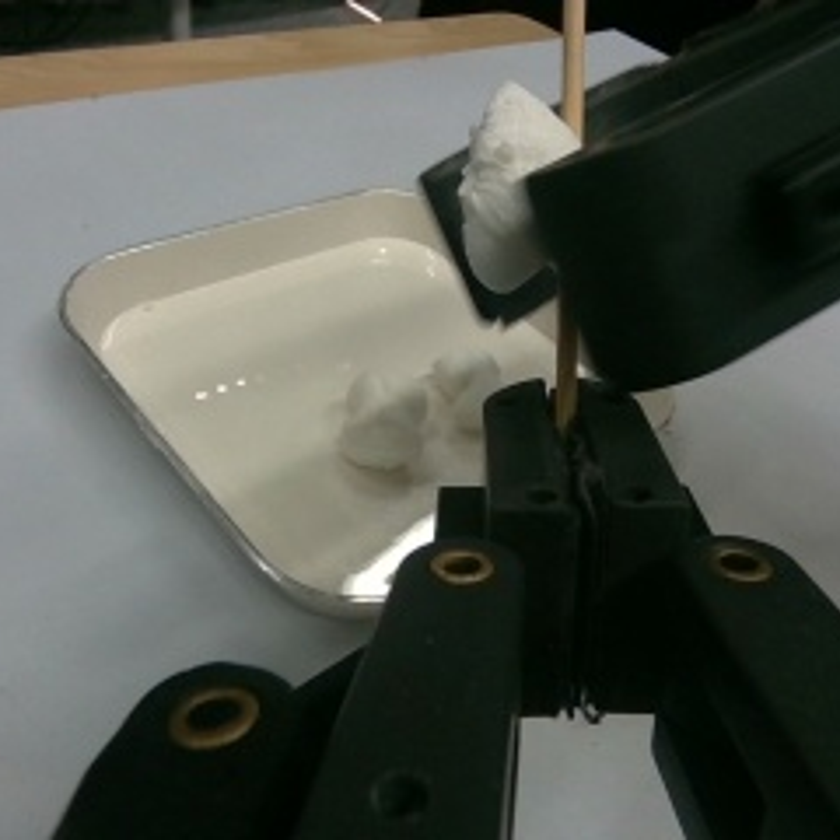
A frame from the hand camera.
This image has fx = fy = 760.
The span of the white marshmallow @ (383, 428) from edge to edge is 2 cm.
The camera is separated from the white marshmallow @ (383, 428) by 21 cm.
